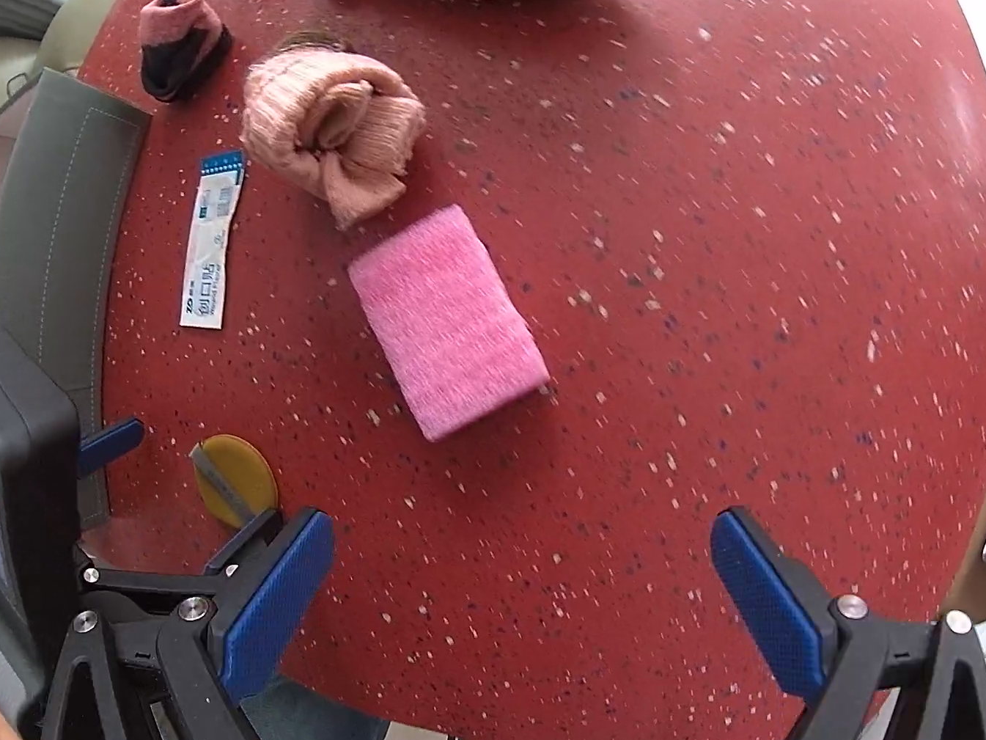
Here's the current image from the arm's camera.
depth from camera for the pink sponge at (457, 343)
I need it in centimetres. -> 14.4 cm
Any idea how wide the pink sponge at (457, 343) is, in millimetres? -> 45 mm
